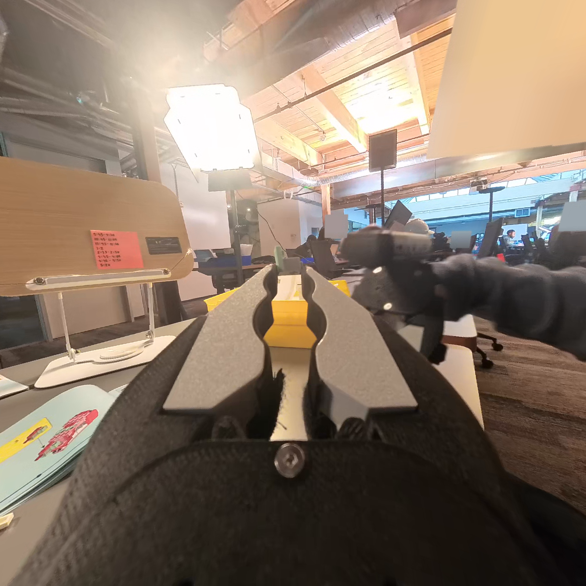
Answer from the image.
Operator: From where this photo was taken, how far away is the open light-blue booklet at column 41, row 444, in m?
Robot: approx. 0.24 meters
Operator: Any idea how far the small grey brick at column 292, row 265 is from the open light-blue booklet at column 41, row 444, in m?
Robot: approx. 0.31 meters
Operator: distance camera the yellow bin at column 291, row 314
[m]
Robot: approx. 0.47 meters
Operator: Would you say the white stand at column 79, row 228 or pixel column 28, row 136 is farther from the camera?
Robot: pixel column 28, row 136
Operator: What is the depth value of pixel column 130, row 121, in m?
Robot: approx. 2.68 meters
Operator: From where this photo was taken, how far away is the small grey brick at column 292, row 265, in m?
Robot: approx. 0.14 meters
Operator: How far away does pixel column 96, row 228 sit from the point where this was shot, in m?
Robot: approx. 0.47 meters
